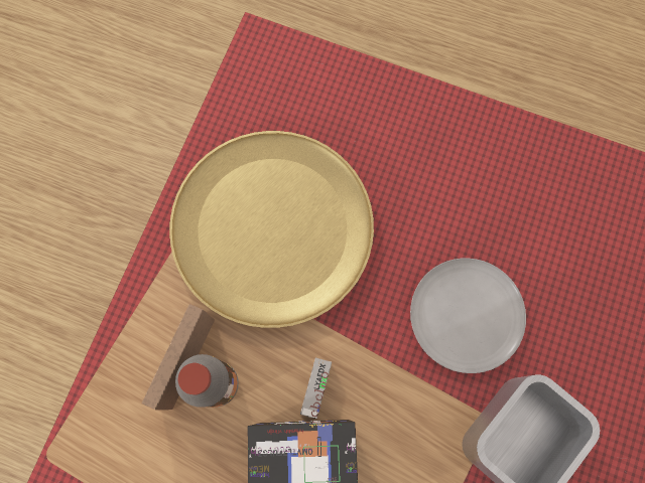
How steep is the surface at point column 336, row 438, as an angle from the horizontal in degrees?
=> 0
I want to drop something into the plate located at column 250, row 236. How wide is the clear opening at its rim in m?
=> 0.241
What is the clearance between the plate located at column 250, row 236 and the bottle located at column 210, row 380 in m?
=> 0.047
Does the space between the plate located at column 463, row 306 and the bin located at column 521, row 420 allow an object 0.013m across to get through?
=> yes
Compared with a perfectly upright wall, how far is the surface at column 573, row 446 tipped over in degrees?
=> 0
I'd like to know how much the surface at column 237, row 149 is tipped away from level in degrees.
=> 27
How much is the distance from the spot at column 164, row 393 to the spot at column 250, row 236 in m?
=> 0.218
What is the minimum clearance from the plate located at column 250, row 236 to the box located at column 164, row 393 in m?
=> 0.007
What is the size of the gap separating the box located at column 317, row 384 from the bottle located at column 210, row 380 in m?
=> 0.078
